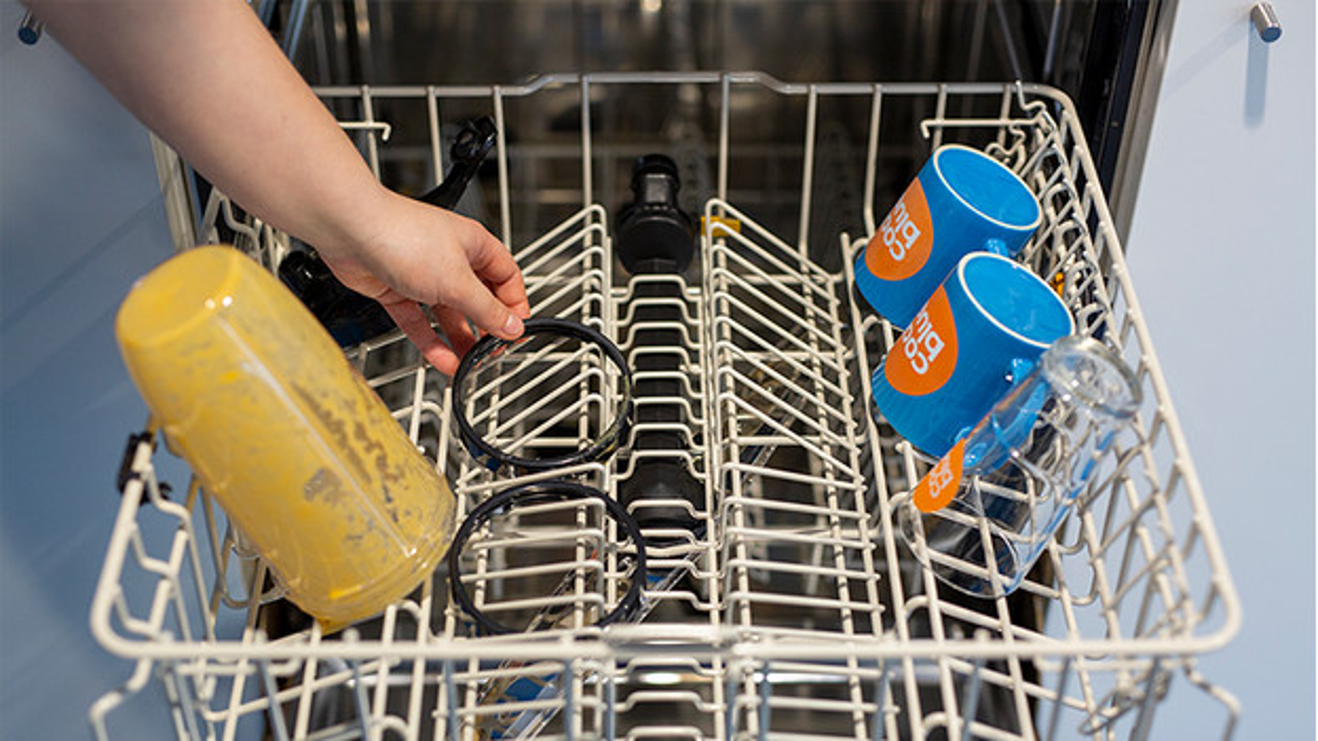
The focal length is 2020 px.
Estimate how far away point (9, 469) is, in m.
1.06
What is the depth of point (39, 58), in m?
1.01
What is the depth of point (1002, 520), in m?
0.99
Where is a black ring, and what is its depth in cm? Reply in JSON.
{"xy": [535, 499], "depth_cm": 103.7}
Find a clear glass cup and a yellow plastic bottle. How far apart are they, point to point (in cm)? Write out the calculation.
Clear glass cup: at (1019, 469), depth: about 98.7 cm
Yellow plastic bottle: at (286, 433), depth: about 86.8 cm
Gap across the image: about 33.7 cm
Depth gap = 98.7 - 86.8 = 11.9 cm
Total distance = sqrt(gap across the image^2 + depth gap^2) = sqrt(33.7^2 + 11.9^2) = 35.7 cm
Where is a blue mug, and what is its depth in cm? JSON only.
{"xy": [966, 349], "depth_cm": 96.1}
